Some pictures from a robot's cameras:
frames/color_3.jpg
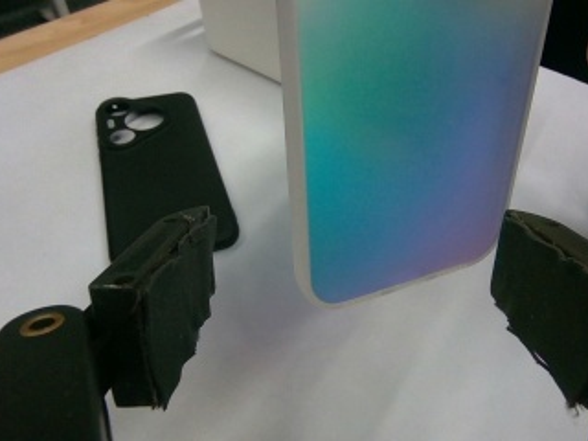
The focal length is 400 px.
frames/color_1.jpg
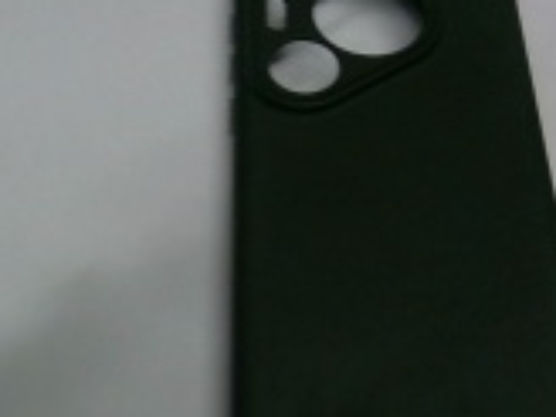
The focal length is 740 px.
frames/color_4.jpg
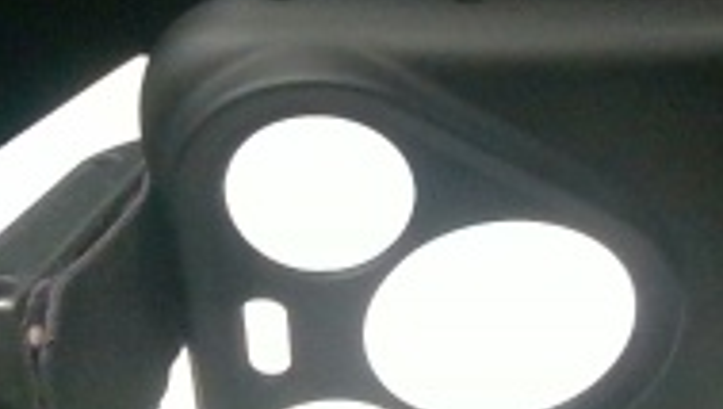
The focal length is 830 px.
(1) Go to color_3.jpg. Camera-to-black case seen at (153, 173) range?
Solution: Approx. 281 millimeters.
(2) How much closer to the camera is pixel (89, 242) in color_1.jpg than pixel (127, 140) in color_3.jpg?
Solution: 123 millimeters.
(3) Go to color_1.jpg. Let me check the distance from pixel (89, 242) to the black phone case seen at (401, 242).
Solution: Approx. 75 millimeters.
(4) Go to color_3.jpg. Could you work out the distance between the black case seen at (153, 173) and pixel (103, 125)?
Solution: Approx. 66 millimeters.
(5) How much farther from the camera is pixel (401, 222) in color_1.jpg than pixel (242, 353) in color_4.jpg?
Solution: 86 millimeters.
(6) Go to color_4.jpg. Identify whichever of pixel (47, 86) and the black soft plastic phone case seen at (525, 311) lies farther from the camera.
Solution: Pixel (47, 86).
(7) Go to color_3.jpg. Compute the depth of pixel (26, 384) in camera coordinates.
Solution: Approx. 54 millimeters.
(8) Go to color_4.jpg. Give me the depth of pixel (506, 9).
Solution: Approx. 77 millimeters.
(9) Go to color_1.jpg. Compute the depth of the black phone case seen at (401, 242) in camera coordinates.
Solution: Approx. 173 millimeters.
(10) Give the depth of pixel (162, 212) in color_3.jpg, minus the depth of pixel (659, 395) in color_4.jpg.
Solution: 169 millimeters.
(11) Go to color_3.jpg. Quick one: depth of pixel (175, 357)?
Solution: Approx. 79 millimeters.
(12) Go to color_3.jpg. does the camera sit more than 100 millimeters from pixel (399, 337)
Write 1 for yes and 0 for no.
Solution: 1
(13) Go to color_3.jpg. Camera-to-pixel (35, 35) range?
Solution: Approx. 445 millimeters.
